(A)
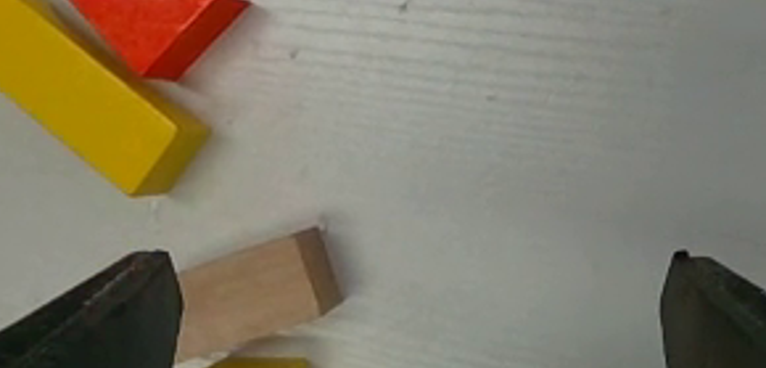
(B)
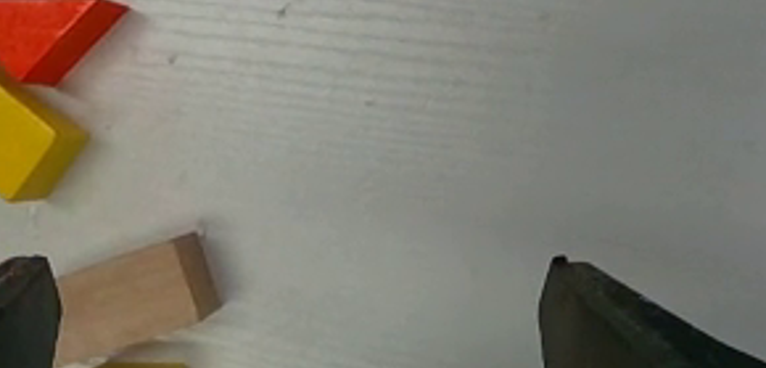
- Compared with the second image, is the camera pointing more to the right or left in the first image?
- Left
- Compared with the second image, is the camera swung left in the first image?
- Yes
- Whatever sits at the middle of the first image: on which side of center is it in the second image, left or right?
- Left
